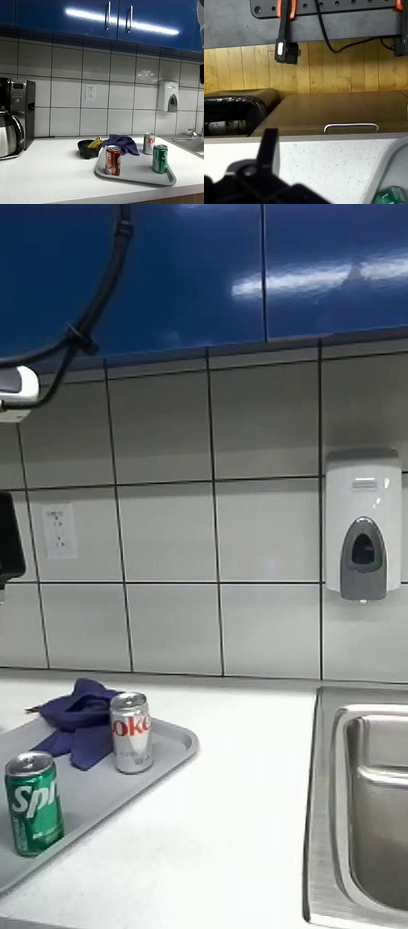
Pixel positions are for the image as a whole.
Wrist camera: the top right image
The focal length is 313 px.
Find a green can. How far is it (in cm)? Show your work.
Pixel: (391, 196)
Endpoints: (374, 196), (407, 196)
Apparent span = 407 − 374 = 33 px
Real span ≈ 5.1 cm
Distance = focal length × real span / apparent span = 313 × 5.1 / 33 = 48.4 cm
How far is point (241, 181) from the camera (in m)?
0.110
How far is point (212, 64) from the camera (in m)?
1.453
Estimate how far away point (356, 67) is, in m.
1.392
